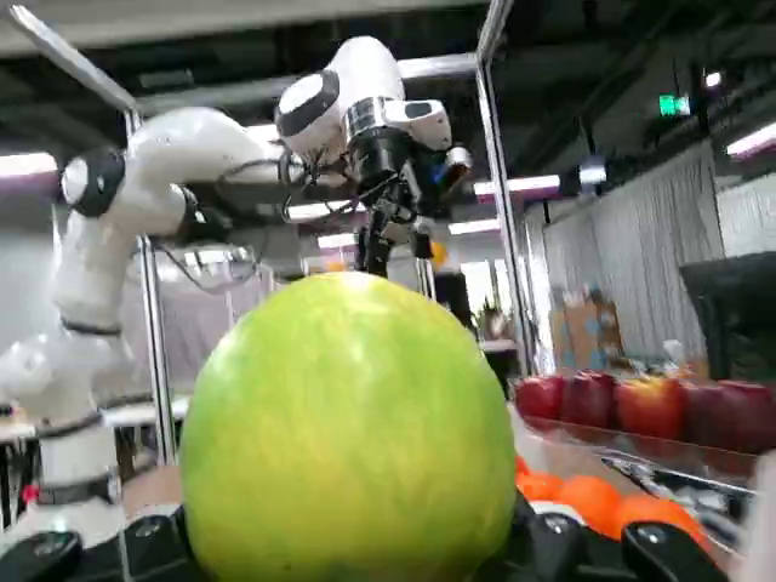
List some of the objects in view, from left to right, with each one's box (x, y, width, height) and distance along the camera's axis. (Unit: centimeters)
- orange fruit: [515, 473, 49, 29], 52.8 cm
- red apple: [515, 376, 51, 54], 60.6 cm
- orange fruit: [555, 475, 67, 65], 45.2 cm
- red apple: [561, 371, 56, 69], 54.1 cm
- orange fruit: [616, 493, 91, 55], 42.1 cm
- red apple: [616, 377, 69, 63], 46.7 cm
- black monitor: [680, 252, 96, 131], 98.7 cm
- red apple: [686, 381, 90, 94], 40.4 cm

